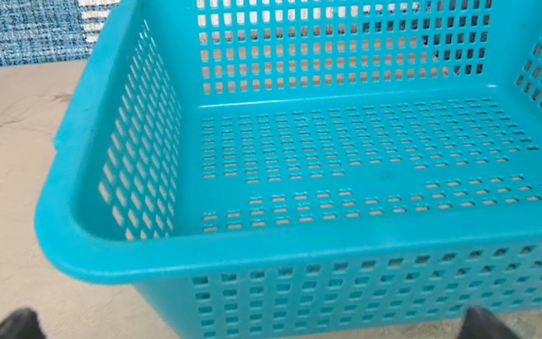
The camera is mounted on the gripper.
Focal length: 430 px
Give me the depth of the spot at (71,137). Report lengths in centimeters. Approx. 17 cm
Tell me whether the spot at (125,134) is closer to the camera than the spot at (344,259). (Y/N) N
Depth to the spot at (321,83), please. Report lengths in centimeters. Approx. 37 cm
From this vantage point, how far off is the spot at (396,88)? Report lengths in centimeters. Approx. 38 cm
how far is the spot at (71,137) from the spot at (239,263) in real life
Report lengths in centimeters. Approx. 9 cm
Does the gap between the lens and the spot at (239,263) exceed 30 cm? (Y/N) N
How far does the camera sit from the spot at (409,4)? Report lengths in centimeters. Approx. 35 cm
